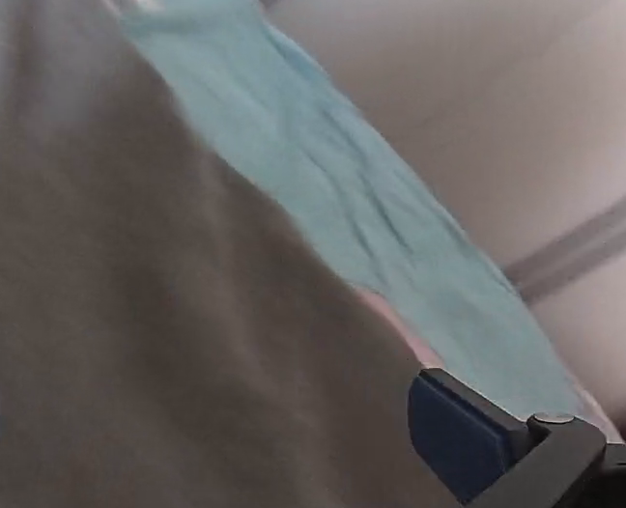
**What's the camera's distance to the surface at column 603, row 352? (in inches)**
about 65.2 in

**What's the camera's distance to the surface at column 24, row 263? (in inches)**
about 9.3 in

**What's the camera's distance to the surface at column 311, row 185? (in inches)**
about 18.6 in

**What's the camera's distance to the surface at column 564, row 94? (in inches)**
about 52.0 in

